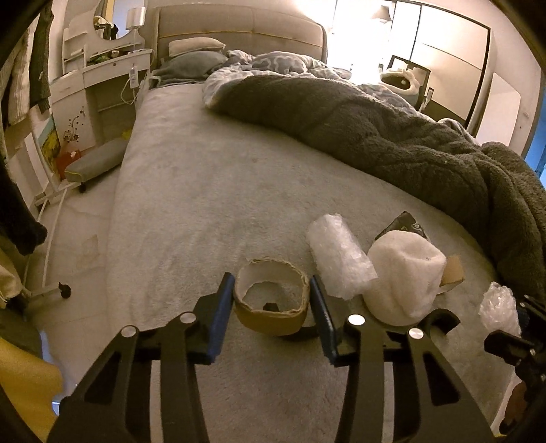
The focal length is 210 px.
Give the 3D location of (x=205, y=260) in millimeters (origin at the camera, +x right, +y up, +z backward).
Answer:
(-51, -27, -155)

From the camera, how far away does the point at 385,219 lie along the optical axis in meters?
0.212

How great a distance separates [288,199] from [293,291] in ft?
0.340

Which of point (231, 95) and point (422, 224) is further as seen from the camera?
point (231, 95)

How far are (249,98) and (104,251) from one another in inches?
28.33

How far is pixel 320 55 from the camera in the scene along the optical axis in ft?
4.625

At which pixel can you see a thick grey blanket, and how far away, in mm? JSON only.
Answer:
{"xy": [392, 136], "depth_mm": 303}

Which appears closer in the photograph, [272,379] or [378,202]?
[272,379]

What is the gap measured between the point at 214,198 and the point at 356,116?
236 millimetres

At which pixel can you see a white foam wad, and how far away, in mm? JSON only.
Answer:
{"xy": [403, 273], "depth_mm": 113}

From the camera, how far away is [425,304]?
107mm

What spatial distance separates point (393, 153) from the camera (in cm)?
25.3

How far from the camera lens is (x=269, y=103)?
0.983ft

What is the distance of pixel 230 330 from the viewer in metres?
0.120

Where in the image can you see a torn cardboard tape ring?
(270, 320)

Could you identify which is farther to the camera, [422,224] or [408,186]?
[408,186]

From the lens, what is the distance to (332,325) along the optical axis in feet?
0.243

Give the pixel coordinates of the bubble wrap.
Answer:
(498, 307)

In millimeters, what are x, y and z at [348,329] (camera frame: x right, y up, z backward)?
(30, -40, -70)

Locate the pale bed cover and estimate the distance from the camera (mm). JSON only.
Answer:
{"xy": [191, 211], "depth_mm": 190}

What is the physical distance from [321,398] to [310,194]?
7.65 inches

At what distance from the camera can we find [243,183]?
0.746 ft
